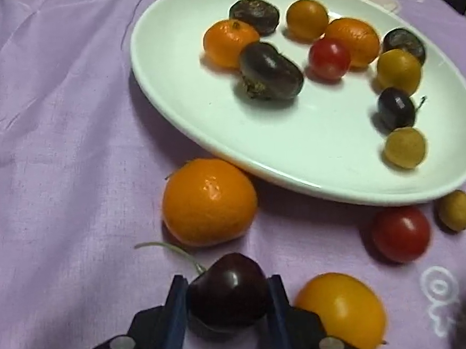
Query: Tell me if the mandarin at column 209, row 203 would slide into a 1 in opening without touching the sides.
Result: no
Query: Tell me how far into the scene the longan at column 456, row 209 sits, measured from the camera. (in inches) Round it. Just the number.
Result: 6
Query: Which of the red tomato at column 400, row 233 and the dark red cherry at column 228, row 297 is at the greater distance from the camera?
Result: red tomato
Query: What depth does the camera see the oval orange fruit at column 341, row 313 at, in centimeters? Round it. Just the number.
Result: 11
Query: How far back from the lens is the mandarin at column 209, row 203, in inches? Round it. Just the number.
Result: 5
